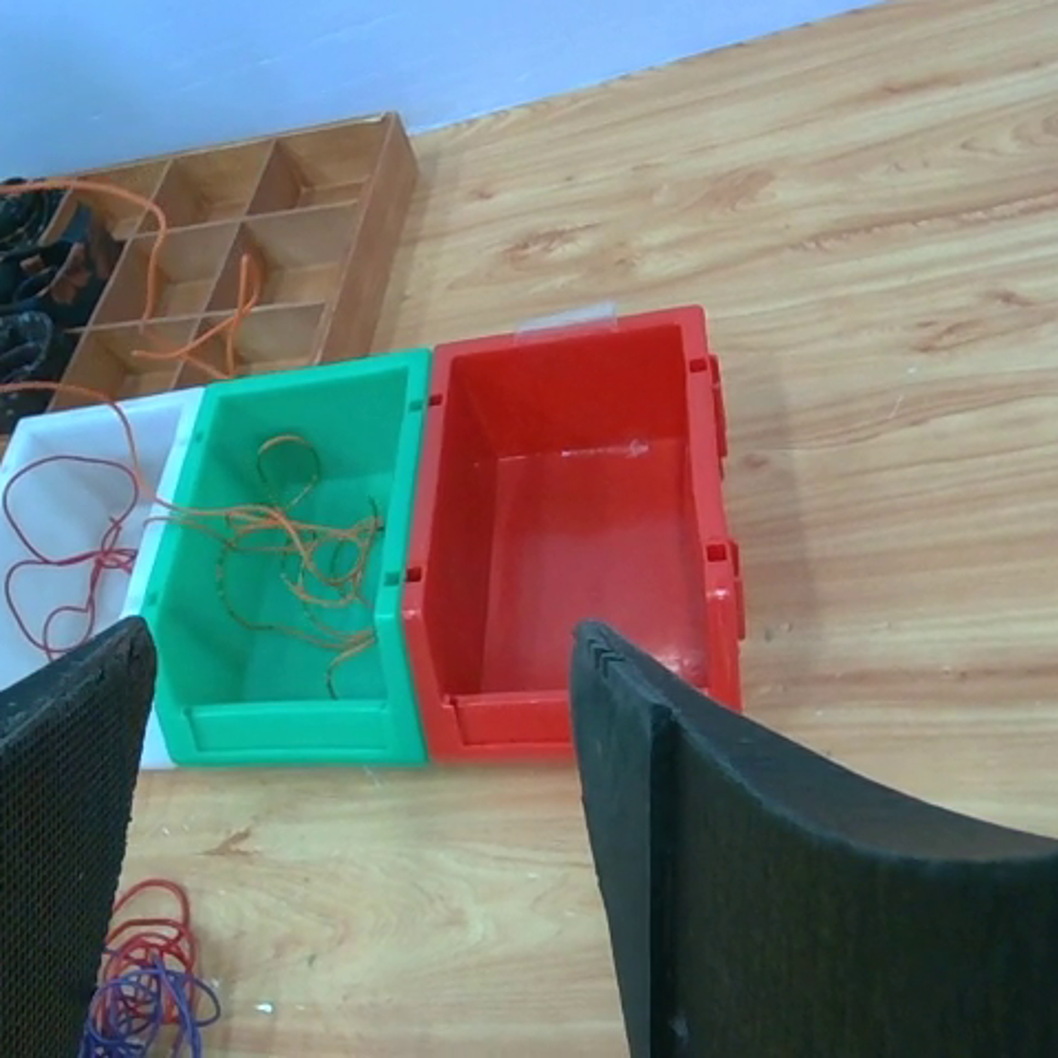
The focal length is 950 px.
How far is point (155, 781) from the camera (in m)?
0.456
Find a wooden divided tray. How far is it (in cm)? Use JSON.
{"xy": [303, 230], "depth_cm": 60.2}
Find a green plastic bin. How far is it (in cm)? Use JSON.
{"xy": [250, 710], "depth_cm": 40.3}
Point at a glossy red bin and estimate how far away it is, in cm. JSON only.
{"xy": [569, 530], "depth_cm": 44.9}
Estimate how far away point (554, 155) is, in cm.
61.0
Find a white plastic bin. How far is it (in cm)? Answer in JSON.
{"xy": [69, 497], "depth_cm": 53.4}
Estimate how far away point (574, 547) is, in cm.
44.2
